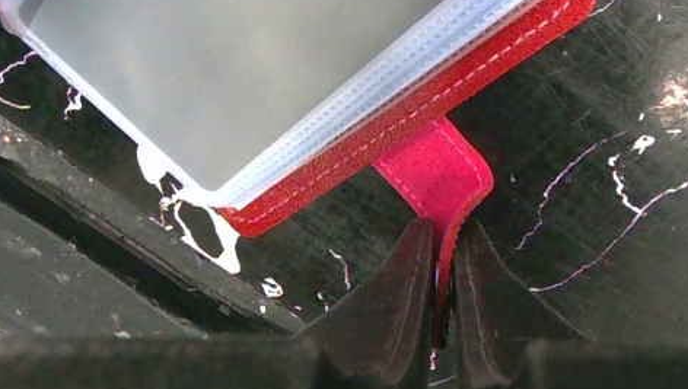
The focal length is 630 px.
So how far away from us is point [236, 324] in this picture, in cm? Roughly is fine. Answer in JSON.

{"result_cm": 20}

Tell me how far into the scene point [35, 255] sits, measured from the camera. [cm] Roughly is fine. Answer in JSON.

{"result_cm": 21}

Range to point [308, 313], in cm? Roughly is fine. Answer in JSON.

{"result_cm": 18}

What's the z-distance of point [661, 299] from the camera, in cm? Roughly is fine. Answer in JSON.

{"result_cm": 14}

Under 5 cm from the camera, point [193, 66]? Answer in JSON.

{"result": false}

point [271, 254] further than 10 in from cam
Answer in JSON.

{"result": false}

